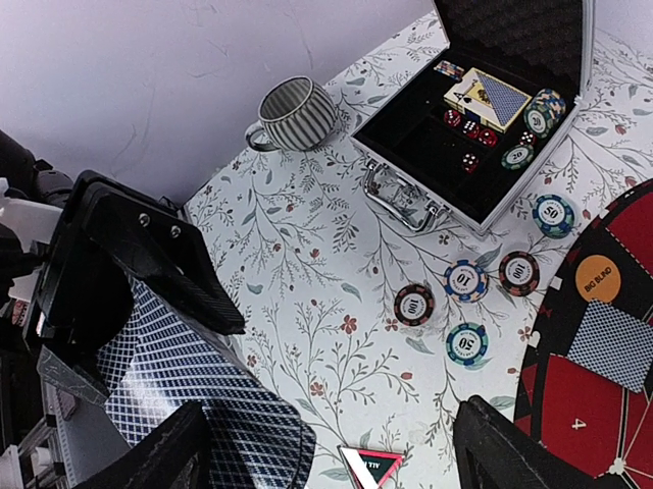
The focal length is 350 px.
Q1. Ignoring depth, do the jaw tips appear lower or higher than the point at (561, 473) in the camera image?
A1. higher

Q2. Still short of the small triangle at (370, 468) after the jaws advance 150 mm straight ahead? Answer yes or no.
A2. no

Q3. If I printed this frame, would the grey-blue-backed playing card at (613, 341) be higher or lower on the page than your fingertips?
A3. higher

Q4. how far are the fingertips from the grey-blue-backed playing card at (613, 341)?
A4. approximately 294 mm

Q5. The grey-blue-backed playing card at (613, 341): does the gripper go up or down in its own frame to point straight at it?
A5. down

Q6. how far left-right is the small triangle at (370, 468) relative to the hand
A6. 40 mm right

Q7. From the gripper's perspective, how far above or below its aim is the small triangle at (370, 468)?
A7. 231 mm down

